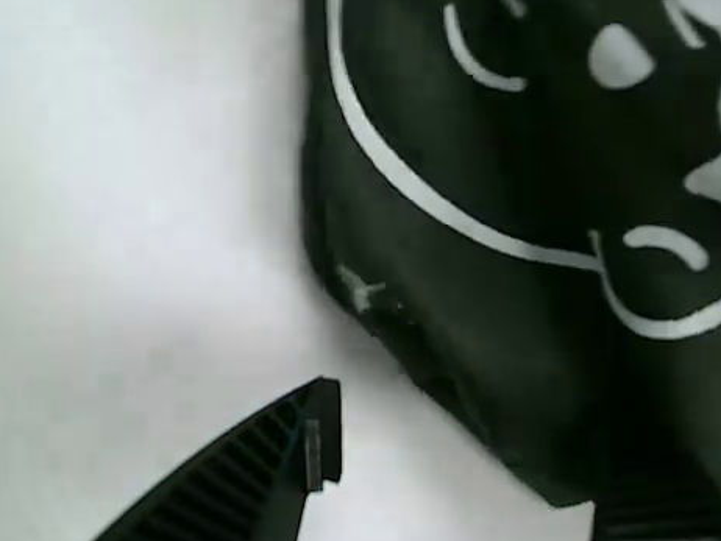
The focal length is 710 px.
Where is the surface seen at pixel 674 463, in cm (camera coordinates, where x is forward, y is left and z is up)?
(10.2, -4.5, -2.8)

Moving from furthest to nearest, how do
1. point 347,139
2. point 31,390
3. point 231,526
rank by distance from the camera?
point 31,390 → point 347,139 → point 231,526

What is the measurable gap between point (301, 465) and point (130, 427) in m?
0.09

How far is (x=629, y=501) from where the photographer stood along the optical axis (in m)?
0.09

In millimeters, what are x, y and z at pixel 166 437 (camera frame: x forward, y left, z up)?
(185, 51, -44)

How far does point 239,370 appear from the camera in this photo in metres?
0.18

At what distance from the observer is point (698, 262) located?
105 millimetres

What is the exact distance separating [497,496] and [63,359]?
117 millimetres

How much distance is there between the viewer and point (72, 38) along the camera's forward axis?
169 mm

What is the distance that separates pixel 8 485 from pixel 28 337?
4.2 cm

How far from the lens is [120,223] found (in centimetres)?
17.7

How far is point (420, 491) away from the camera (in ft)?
0.59

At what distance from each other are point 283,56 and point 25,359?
0.10 m

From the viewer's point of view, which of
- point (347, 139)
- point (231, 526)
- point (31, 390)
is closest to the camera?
point (231, 526)

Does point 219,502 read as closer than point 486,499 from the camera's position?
Yes

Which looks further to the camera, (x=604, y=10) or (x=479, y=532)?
(x=479, y=532)

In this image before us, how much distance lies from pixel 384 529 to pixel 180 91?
0.398 feet

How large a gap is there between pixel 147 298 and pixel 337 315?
0.05 meters

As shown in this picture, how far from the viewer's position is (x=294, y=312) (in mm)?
175

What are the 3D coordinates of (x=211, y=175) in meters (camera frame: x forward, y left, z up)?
(0.172, 0.036, 0.023)

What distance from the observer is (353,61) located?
0.457 ft

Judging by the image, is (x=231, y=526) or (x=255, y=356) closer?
(x=231, y=526)

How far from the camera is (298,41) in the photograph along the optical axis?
0.536 feet
